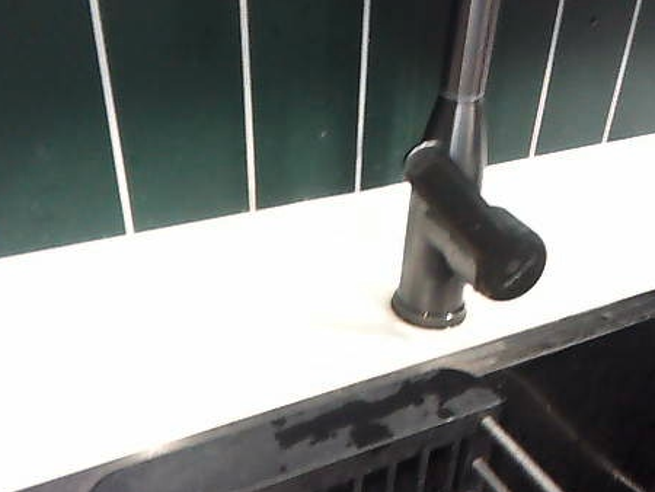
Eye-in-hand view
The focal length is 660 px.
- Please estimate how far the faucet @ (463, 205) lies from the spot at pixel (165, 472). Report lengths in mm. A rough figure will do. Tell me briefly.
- Roughly 198 millimeters.
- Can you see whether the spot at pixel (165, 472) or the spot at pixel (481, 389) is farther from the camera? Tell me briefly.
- The spot at pixel (481, 389) is further away.
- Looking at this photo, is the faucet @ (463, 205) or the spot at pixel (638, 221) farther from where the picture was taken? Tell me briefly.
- Looks like the spot at pixel (638, 221).
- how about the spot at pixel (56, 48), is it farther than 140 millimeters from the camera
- Yes.
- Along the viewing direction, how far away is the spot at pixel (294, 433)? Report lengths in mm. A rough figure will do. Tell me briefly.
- 321 millimeters or so.
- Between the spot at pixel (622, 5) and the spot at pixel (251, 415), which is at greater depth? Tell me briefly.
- My answer is the spot at pixel (622, 5).
